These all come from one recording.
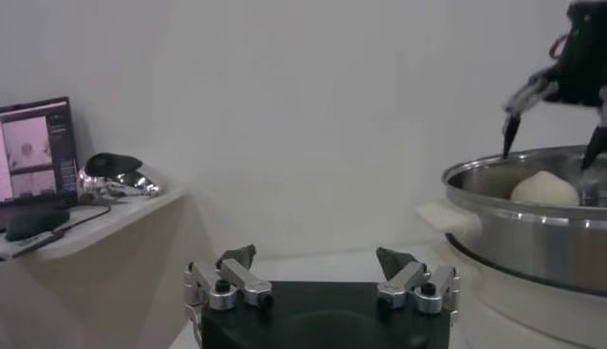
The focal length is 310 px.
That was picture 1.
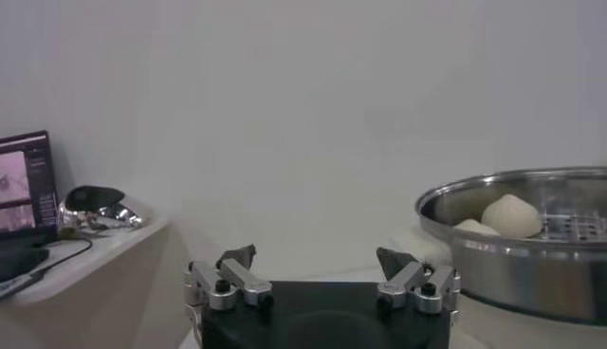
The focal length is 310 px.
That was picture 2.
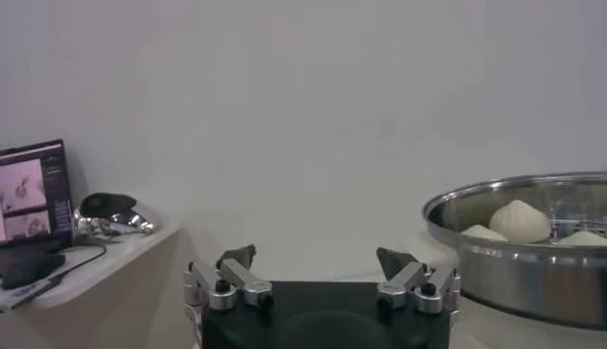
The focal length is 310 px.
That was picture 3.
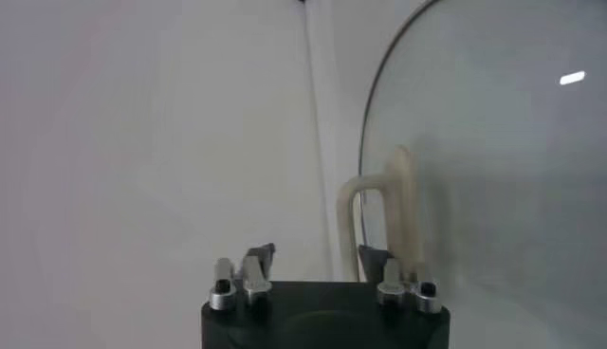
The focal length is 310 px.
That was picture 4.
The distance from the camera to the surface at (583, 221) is 0.12 m.
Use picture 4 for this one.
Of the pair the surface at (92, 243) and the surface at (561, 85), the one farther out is the surface at (92, 243).
